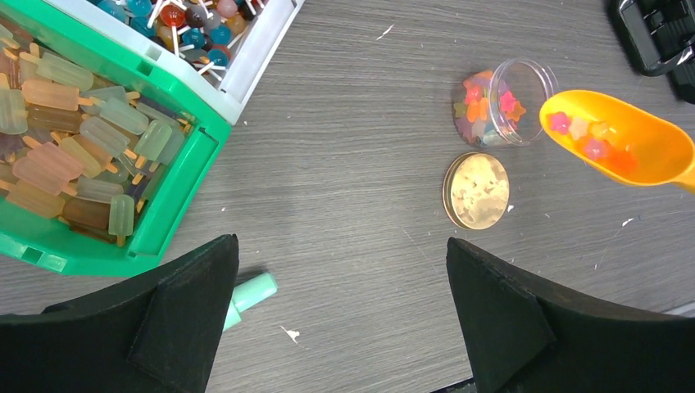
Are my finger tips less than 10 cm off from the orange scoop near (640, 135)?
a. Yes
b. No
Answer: b
